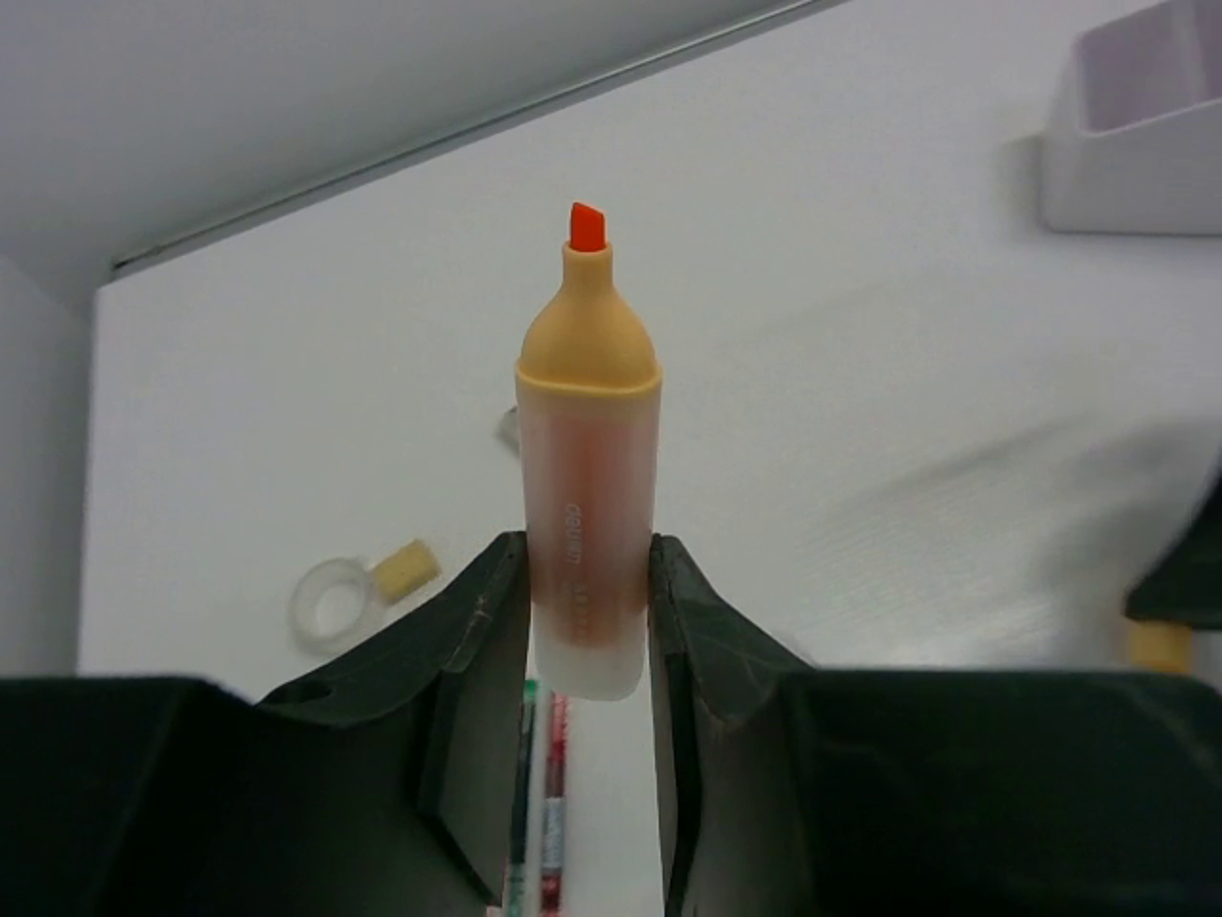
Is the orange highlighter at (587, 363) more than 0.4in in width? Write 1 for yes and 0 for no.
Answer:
1
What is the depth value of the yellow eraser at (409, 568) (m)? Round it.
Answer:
0.42m
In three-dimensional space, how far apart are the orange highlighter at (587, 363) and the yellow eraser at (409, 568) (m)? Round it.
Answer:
0.33m
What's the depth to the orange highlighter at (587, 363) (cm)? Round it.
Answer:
11cm
